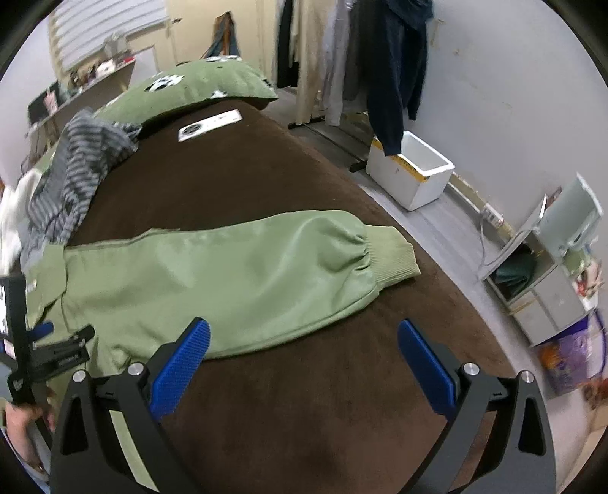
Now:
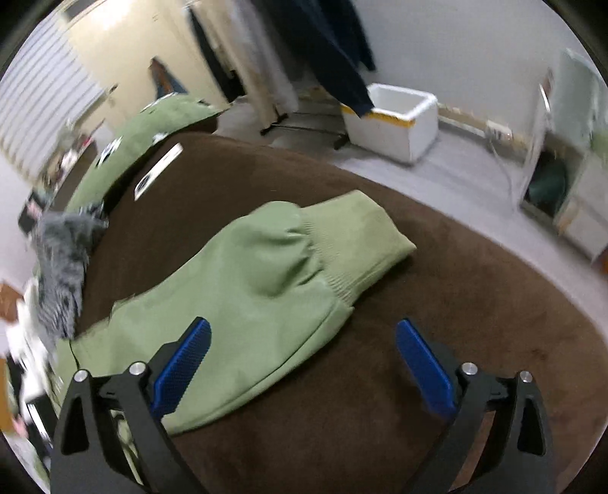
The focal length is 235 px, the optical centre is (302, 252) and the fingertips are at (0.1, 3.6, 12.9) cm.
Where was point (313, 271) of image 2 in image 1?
[366, 265]
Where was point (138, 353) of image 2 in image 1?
[173, 281]
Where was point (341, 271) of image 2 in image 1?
[381, 270]
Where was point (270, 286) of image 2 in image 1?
[335, 264]
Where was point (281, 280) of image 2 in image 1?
[343, 263]
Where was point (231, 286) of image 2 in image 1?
[304, 254]
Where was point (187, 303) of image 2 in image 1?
[247, 254]
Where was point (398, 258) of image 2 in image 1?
[410, 275]
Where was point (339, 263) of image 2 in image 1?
[380, 265]
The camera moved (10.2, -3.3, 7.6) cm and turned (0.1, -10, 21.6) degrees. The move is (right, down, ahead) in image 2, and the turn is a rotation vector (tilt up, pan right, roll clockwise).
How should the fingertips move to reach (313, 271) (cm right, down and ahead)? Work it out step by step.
Same point in image 1: (366, 265)
Lens distortion: small
Without the rotation = (366, 265) rotated by (-0.1, 10, -21.6) degrees = (412, 232)
Shift in x = 412 − 313 = 99 px
Pixels from centre = 412 − 302 = 110 px
Depth = (focal length × move right − pixels from centre × move ahead) / shift = (235 × 10.2 − 110 × 7.6) / 99 = (2397 − 836) / 99 = 1561 / 99 = 15.8 cm
Right of the camera = (x − centre x) × depth / focal length = (313 − 302) × 15.8 / 235 = 0.7 cm
Down from the camera = (y − centre y) × depth / focal length = (271 − 252) × 15.8 / 235 = 1.3 cm
Offset = (right, down, depth) − fingertips = (0.7, 1.3, 15.8) − (0.1, 3.6, 12.9) = (0.6, -2.3, 2.9) cm
Would closing now pinch that exact spot? no
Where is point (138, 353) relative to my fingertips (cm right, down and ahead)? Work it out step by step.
Same point in image 1: (173, 281)
Lens distortion: too large to triangulate
Depth by eye ≈ 20.5 cm
Right of the camera ≈ -19.1 cm
Down from the camera ≈ 11.7 cm
Offset = (right, down, depth) − fingertips = (-19.1, 11.7, 20.5) − (0.1, 3.6, 12.9) = (-19.2, 8.1, 7.6) cm
Would closing now pinch that exact spot? no
